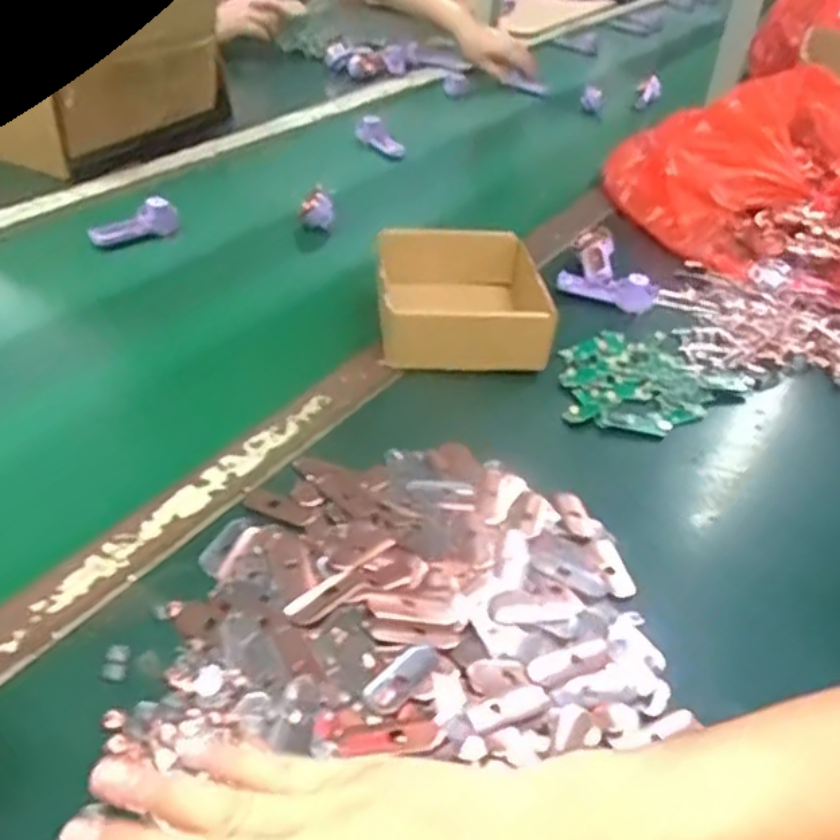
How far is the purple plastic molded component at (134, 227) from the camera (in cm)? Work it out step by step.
Edge pixels: (87, 232), (177, 212)
Actual size ~ 9.3 cm
Apparent size = sqrt((177 - 87)**2 + (232 - 212)**2) = 92 px
Focal length ~ 890 px
Depth = focal length * actual size / apparent size = 890 * 9.3 / 92 = 90.0 cm
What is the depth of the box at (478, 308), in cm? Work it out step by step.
Edge pixels: (378, 311), (557, 312)
Actual size ~ 15.9 cm
Apparent size = sqrt((557 - 378)**2 + (312 - 311)**2) = 179 px
Depth = focal length * actual size / apparent size = 890 * 15.9 / 179 = 79.1 cm
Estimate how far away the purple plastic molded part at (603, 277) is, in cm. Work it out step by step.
Edge pixels: (559, 272), (654, 303)
Actual size ~ 10.0 cm
Apparent size = sqrt((654 - 559)**2 + (303 - 272)**2) = 100 px
Depth = focal length * actual size / apparent size = 890 * 10.0 / 100 = 89.0 cm
